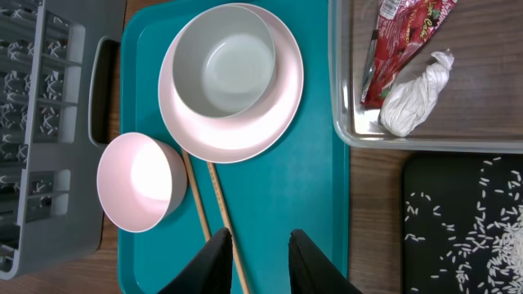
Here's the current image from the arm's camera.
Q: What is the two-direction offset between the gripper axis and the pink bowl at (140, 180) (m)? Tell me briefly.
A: It's 0.166 meters to the left and 0.124 meters down.
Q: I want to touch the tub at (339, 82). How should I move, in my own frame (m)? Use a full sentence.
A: The fingertips will meet the tub at (339, 82) after a gripper-frame move of 0.058 meters to the right, 0.033 meters up and 0.124 meters forward.
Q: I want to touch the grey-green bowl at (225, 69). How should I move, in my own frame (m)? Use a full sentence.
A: The fingertips will meet the grey-green bowl at (225, 69) after a gripper-frame move of 0.043 meters to the left, 0.021 meters up and 0.260 meters forward.
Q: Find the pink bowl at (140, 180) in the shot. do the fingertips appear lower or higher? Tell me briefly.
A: The fingertips are lower in the shot.
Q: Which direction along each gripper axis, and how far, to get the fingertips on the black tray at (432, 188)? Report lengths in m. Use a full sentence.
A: You'd move 0.166 meters to the right, 0.071 meters down and 0.142 meters forward.
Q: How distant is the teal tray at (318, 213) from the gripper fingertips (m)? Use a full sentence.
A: The gap from the gripper tips to the teal tray at (318, 213) is around 0.208 meters.
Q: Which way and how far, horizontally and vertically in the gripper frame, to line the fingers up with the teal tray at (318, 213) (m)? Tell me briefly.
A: You'd move 0.063 meters to the right and 0.116 meters down.
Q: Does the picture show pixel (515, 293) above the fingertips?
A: No.
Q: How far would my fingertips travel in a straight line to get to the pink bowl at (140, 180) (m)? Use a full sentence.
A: Measured from the fingertips, the pink bowl at (140, 180) is 0.318 meters away.
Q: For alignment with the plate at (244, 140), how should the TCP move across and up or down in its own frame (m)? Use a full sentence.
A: The gripper should go 0.018 meters to the left and 0.053 meters down.
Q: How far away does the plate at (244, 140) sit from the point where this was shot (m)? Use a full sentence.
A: Seen from the camera, the plate at (244, 140) lies at a depth of 0.313 meters.
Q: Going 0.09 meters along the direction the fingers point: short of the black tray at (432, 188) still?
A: yes
